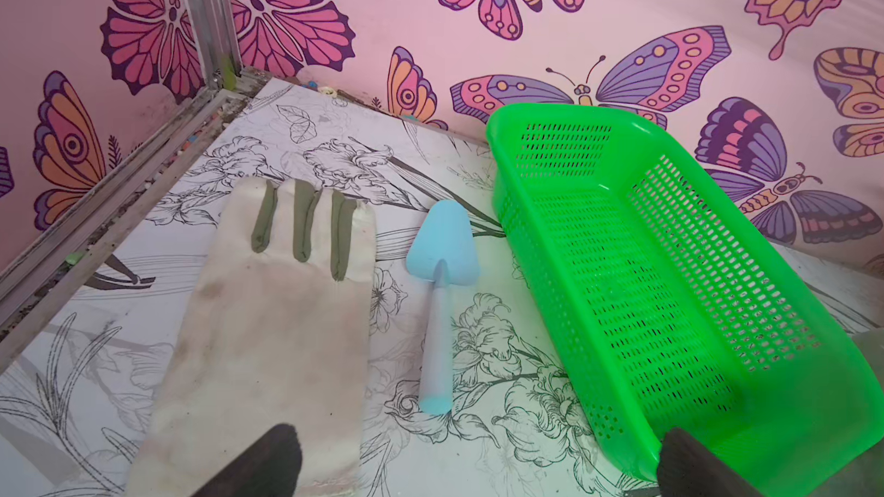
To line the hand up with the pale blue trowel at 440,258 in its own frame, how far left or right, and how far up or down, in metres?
0.04 metres left; 0.09 metres down.

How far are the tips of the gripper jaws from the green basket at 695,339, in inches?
16 inches.

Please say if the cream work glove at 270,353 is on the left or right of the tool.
Left.

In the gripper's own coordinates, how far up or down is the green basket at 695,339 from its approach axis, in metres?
0.19 metres down.

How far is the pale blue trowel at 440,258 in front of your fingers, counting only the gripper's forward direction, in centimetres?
26 centimetres.

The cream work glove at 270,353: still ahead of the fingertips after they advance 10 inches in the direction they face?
No.

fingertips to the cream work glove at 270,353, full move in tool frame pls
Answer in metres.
0.15 metres left; 0.11 metres down; 0.14 metres forward.

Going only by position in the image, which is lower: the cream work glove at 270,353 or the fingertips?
The fingertips.

